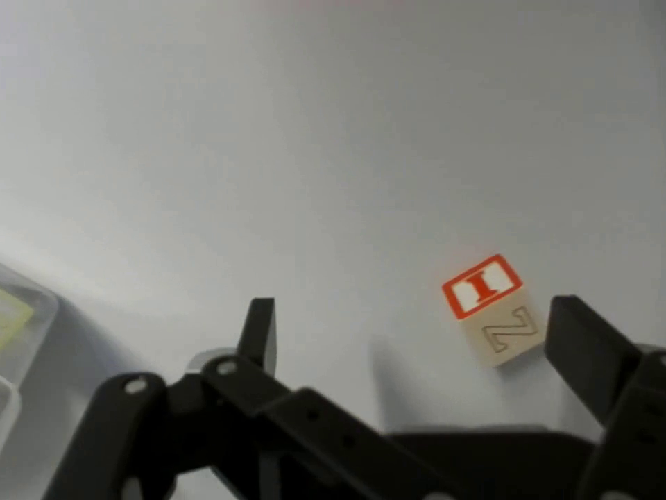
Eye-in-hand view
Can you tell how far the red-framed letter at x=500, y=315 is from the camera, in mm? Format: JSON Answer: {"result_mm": 213}
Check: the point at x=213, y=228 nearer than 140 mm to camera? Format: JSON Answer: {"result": false}
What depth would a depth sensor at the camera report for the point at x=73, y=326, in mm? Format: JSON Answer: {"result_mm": 234}
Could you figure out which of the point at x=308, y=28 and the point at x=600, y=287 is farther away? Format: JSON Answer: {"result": "point at x=600, y=287"}
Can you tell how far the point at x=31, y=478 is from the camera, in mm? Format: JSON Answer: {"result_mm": 276}
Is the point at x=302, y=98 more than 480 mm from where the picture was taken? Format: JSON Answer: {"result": false}
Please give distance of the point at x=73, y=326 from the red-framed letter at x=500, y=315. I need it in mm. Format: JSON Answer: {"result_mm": 192}
